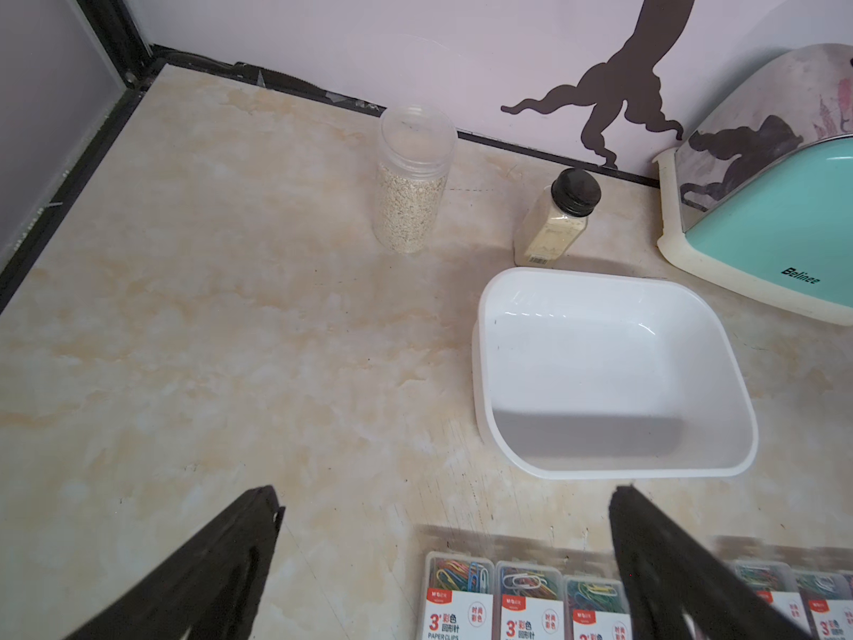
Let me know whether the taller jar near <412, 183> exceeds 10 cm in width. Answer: nope
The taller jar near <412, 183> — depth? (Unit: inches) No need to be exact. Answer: 11
